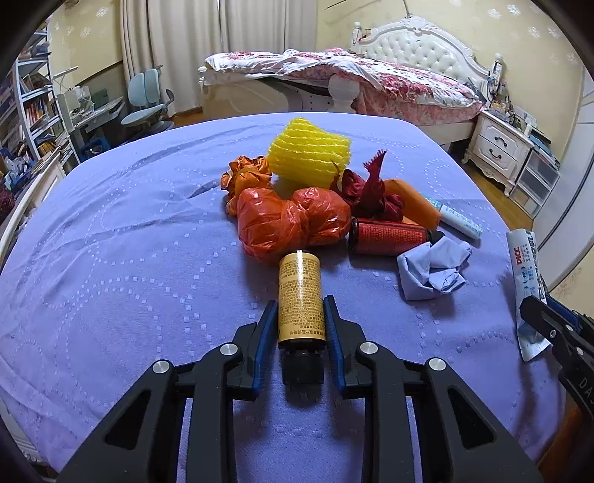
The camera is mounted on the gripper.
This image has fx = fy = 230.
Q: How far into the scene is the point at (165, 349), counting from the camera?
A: 10.8 centimetres
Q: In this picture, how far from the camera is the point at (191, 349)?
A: 10.9 centimetres
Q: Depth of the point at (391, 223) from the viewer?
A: 14.1 centimetres
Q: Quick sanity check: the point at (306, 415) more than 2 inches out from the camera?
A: Yes
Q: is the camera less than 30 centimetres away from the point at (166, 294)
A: Yes
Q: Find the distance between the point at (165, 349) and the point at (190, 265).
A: 6.1 centimetres
